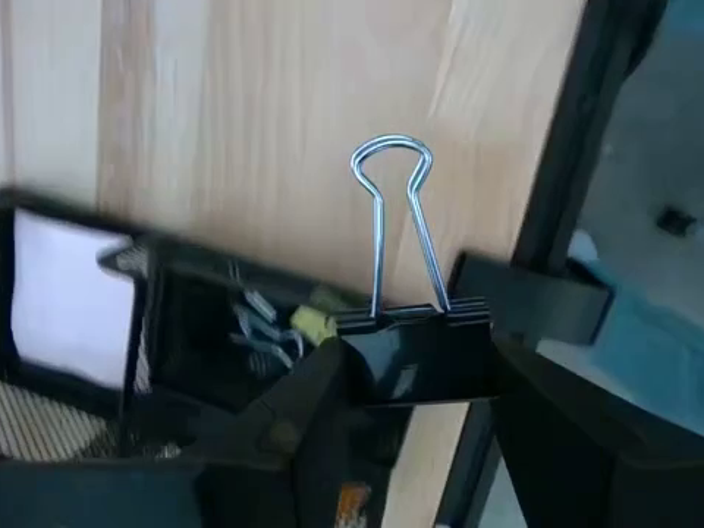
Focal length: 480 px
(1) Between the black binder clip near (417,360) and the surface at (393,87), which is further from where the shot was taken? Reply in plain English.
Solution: Comparing the black binder clip near (417,360) and the surface at (393,87), the more distant object is the surface at (393,87).
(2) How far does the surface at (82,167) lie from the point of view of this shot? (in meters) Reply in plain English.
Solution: In camera coordinates, the surface at (82,167) has a depth of 0.219 metres.
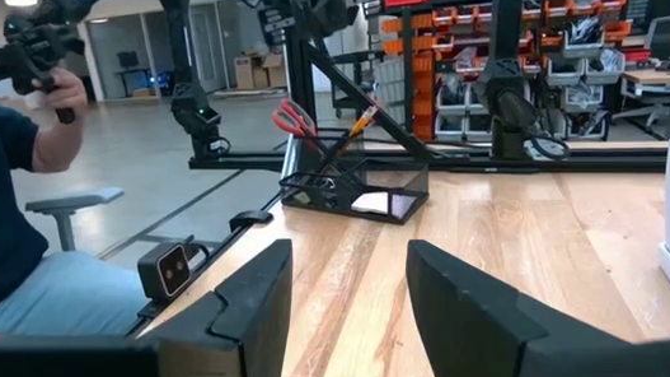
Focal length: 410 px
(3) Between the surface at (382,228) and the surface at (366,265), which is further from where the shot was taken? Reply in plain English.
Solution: Comparing the surface at (382,228) and the surface at (366,265), the more distant object is the surface at (382,228).
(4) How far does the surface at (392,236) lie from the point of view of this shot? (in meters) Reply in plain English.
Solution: In camera coordinates, the surface at (392,236) has a depth of 0.529 metres.
